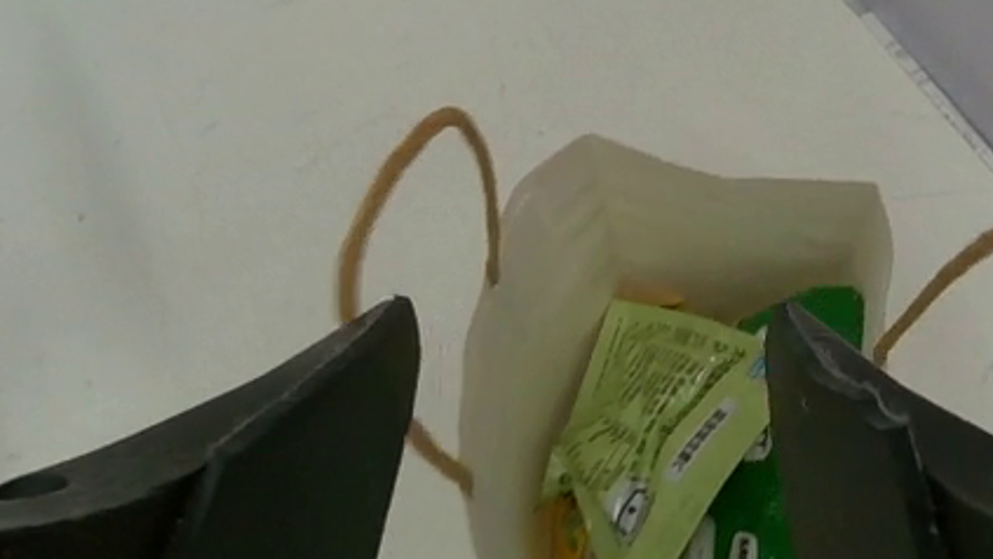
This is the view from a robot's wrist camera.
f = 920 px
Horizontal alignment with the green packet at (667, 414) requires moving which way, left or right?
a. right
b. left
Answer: a.
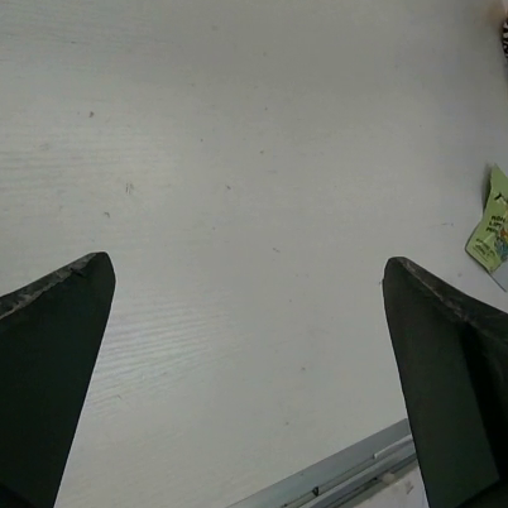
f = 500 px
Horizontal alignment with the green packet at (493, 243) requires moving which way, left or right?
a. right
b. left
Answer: a.
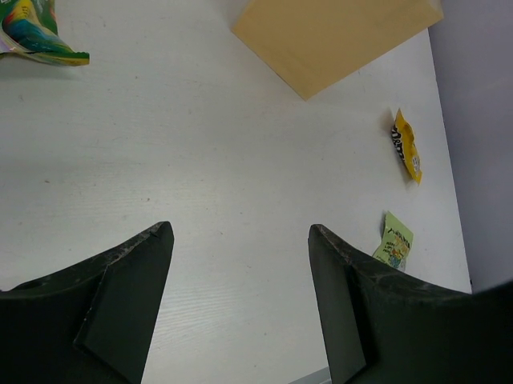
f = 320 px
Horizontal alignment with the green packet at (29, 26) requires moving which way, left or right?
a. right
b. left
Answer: b.
